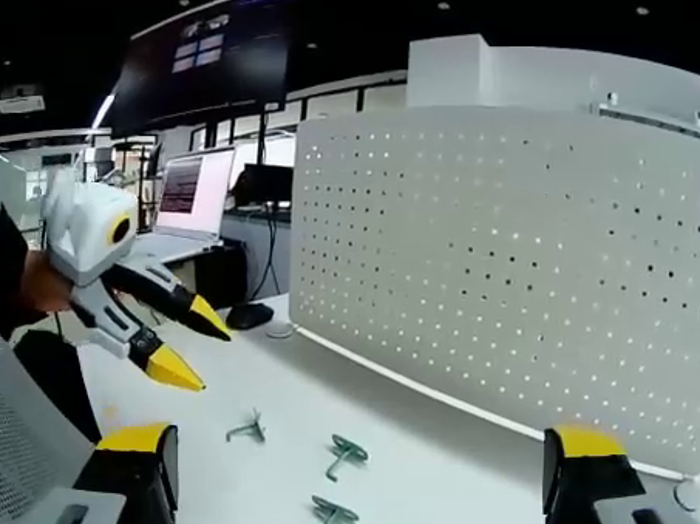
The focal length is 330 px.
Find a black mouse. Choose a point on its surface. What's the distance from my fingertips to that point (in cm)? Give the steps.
Where the fingertips would meet: at (380, 410), depth: about 12.8 cm
Black mouse: at (249, 316), depth: about 59.1 cm
Ahead = object depth - fingertip depth = 59.1 - 12.8 = 46.3 cm
Right of the fingertips: about -20.5 cm
Down from the fingertips: about 1.8 cm
Total distance = sqrt(ahead^2 + right^2 + down^2) = sqrt(46.3^2 + (-20.5)^2 + 1.8^2) = 50.7 cm
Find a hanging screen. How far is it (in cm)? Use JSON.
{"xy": [214, 53], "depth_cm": 59.5}
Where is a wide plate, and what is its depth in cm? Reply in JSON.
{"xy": [538, 269], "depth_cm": 30.5}
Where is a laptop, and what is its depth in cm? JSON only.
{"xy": [190, 200], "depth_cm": 79.1}
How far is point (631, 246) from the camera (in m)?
0.233
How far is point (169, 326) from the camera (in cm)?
54.0
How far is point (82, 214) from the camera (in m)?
0.172
